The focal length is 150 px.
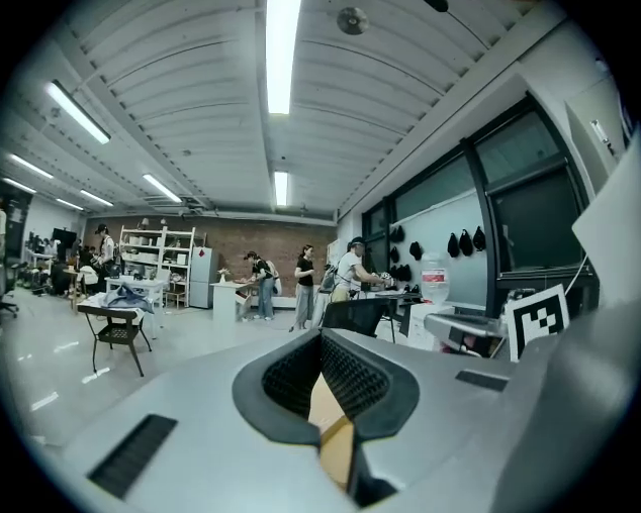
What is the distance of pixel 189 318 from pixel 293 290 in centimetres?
343.7

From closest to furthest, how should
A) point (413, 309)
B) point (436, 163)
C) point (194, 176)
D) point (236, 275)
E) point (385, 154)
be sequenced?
point (413, 309) → point (436, 163) → point (385, 154) → point (194, 176) → point (236, 275)

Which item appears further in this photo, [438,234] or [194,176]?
[194,176]

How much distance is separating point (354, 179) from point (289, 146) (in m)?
1.757

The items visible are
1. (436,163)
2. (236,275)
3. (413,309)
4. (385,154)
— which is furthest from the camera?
(236,275)

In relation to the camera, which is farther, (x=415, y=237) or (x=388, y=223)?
(x=388, y=223)

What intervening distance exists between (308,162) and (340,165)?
0.673 meters

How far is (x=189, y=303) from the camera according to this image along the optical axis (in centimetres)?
390.3

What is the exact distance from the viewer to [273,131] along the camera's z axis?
2092 millimetres

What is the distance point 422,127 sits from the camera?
66.11 inches

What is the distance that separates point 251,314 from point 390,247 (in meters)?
4.259

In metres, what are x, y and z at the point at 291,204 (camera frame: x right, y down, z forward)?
(-0.991, -1.795, 5.071)

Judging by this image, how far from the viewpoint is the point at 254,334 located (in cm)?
289.0

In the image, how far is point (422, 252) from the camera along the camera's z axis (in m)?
2.522

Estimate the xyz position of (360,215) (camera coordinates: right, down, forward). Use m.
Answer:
(1.280, -1.318, 4.744)

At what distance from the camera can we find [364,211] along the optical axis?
15.298 ft

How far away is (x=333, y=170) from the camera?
318.5cm

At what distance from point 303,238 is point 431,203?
14.268 feet

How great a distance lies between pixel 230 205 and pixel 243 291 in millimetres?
3181

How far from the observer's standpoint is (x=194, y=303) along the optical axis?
3.938m

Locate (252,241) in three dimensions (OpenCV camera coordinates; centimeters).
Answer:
(-247.9, -53.3, 529.2)

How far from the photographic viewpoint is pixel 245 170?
3.120 meters
